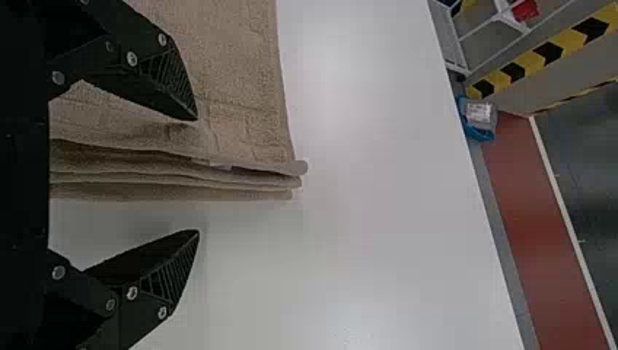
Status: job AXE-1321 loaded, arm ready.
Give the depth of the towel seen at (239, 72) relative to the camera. In camera coordinates, the towel seen at (239, 72) has a depth of 253 millimeters.
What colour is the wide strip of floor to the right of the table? Brownish red
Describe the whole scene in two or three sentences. A black two-fingered gripper reaches in from the left over a white table, where a folded beige towel lies. Beyond the table's edge, the floor has red and dark grey areas, and there is yellow-and-black striped marking near the top right.
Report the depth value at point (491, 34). Looking through the camera, point (491, 34) is about 1949 millimeters away.
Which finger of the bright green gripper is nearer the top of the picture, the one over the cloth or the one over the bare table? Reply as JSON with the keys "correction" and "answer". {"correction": "The gripper is black, not bright green.", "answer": "the one over the cloth"}
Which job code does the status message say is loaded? AXE-1321
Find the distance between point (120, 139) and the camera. From the viewpoint of this photo, point (120, 139) is 180 millimeters away.
